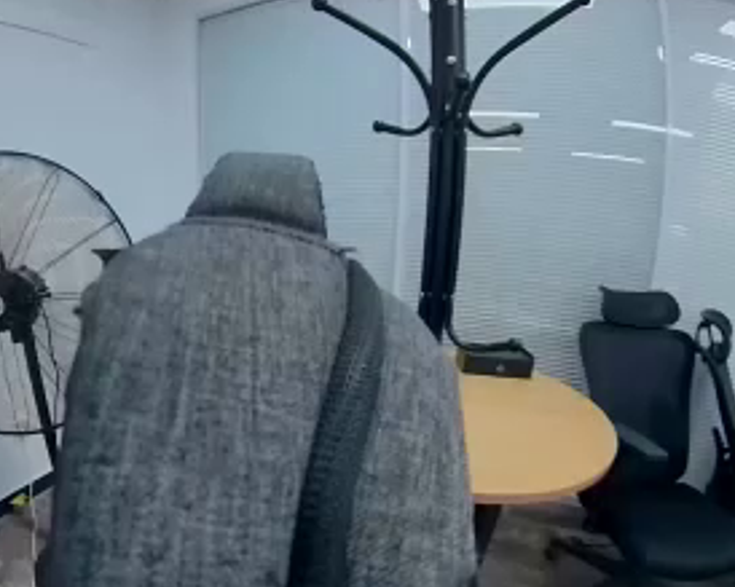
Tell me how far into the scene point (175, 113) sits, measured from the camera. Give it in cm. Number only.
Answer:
193.3
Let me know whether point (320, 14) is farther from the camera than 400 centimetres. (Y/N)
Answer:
N
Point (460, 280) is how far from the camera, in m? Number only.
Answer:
1.743
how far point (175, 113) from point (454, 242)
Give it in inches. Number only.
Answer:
76.1
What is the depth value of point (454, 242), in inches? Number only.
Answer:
23.7
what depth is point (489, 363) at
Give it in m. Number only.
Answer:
1.339
